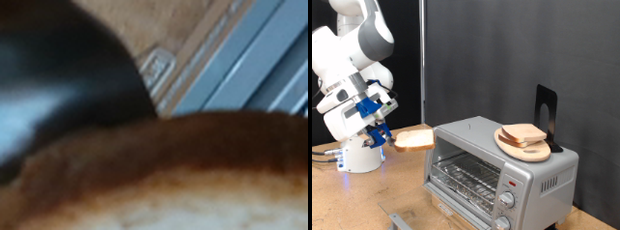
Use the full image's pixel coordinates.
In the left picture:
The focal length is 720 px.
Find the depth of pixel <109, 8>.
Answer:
about 35 centimetres
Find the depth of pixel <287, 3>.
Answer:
about 29 centimetres
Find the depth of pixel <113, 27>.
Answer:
about 36 centimetres
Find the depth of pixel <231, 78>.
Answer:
about 30 centimetres
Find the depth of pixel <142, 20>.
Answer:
about 36 centimetres
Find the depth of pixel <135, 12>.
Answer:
about 35 centimetres
